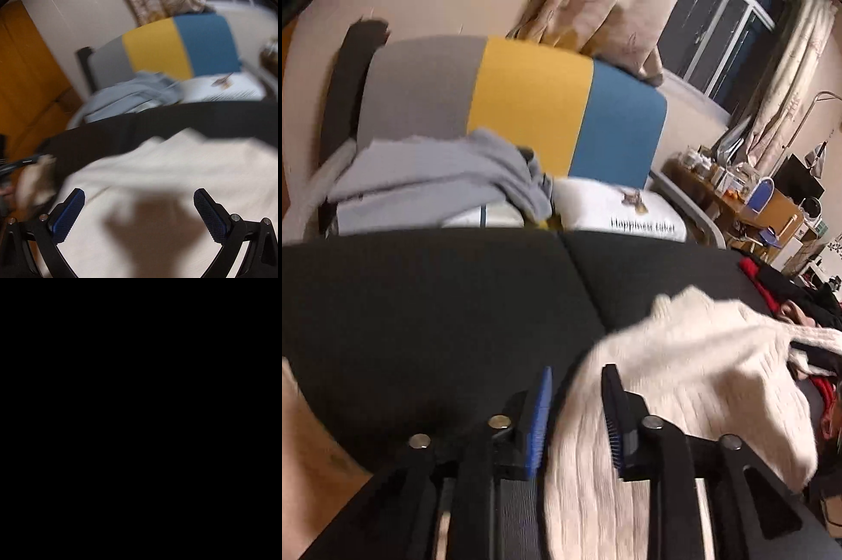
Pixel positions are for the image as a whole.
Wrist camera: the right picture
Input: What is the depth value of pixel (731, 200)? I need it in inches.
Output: Close to 46.1 inches.
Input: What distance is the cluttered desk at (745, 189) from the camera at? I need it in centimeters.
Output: About 122.3 centimeters from the camera.
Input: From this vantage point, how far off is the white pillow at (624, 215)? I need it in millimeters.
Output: I'd estimate 735 millimeters.
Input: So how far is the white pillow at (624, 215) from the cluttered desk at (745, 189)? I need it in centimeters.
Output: Just about 107.3 centimeters.
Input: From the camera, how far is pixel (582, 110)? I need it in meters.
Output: 0.749 meters or so.
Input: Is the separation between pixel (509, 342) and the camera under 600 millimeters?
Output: Yes
